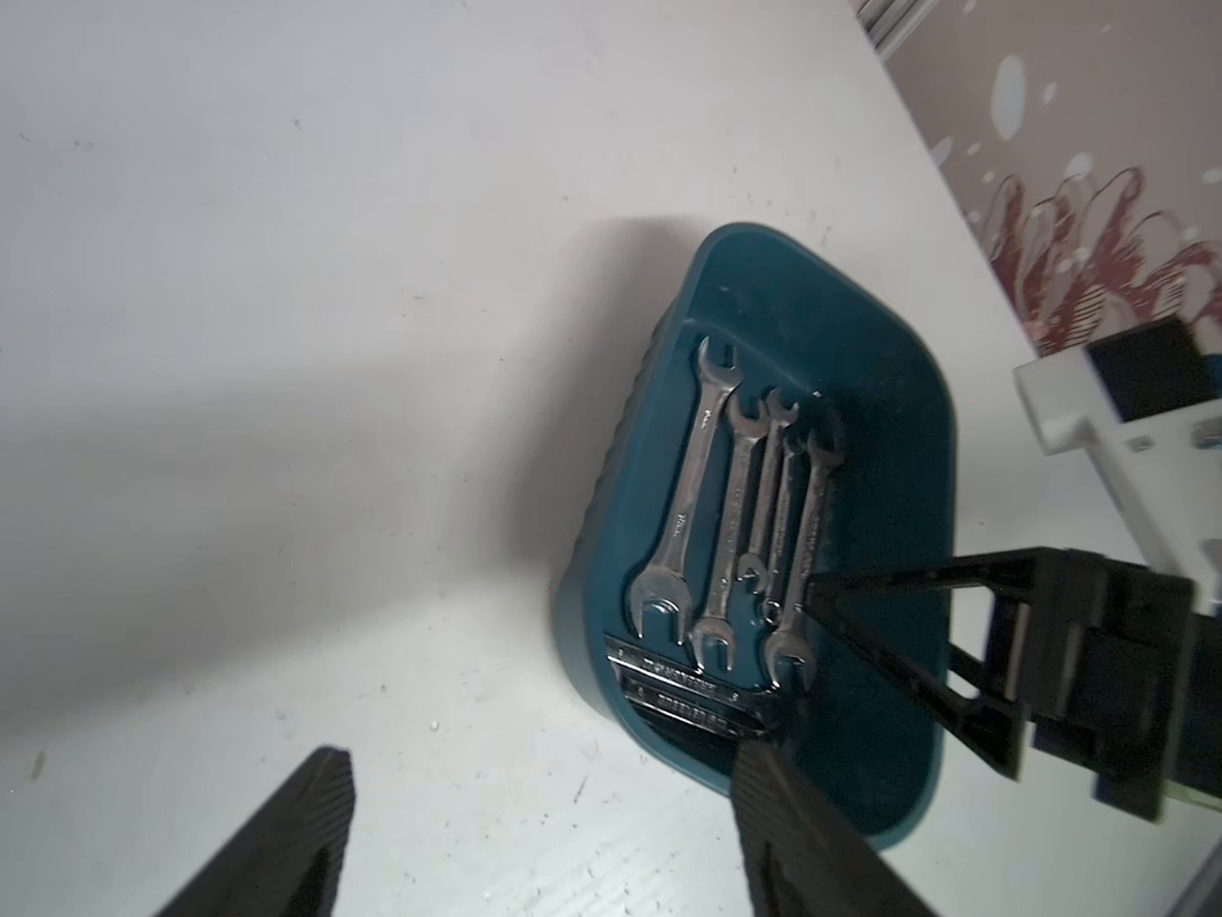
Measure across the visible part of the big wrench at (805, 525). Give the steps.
True size ≈ 12.2 cm
Endpoints: (788, 659), (816, 441)
Size in the image = √((816 - 788)² + (659 - 441)²) = 220 px
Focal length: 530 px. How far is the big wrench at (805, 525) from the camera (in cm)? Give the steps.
Distance = focal length × true size / size in the image = 530 × 12.2 / 220 = 29.4 cm
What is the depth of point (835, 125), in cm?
45.4
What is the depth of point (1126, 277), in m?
0.44
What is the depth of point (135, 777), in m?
0.18
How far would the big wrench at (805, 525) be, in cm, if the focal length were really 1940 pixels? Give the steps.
Distance = focal length × true size / size in the image = 1940 × 12.2 / 220 = 107.6 cm
